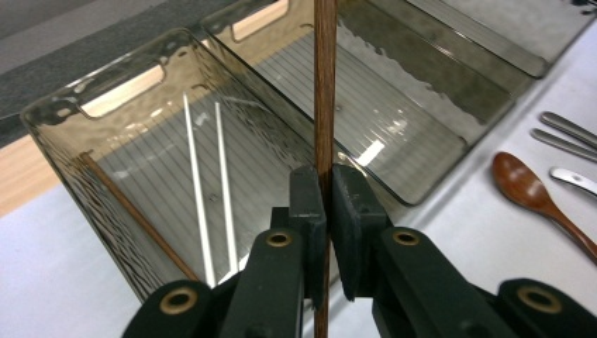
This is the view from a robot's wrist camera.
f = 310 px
The point at <54, 88> has a depth from the camera of 45.2 inches.
The brown wooden chopstick seen at <324, 106> has a depth from the camera of 3.4 inches.
The point at <403, 204> has a depth from the camera of 8.4 inches.
The point at <96, 214> has a depth from the camera of 8.6 inches.
The point at <237, 214> has a depth from the camera of 11.1 inches.
The point at <480, 166> has a depth from the camera of 12.5 inches.
In this image, the depth of the point at <96, 49> is roughly 49.0 inches.
